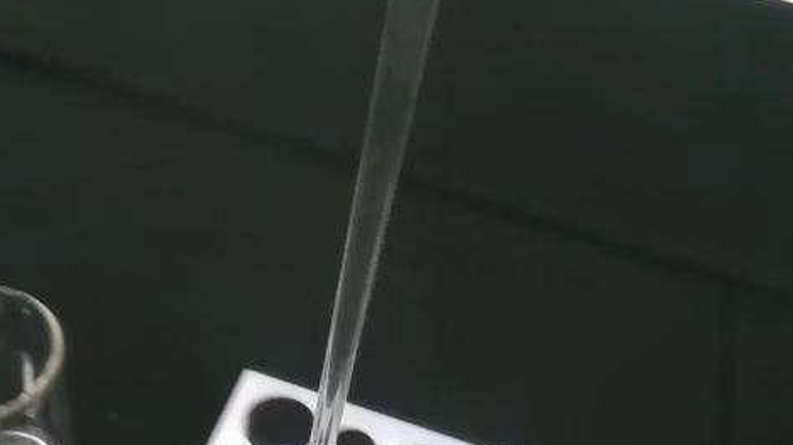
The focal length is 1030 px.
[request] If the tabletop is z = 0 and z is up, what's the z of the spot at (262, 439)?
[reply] Its height is 8.0 cm.
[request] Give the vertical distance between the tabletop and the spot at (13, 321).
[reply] Its height is 8.4 cm.
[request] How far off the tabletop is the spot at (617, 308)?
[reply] It's 0.0 cm up.
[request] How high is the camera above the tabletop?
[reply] It's 44.7 cm up.
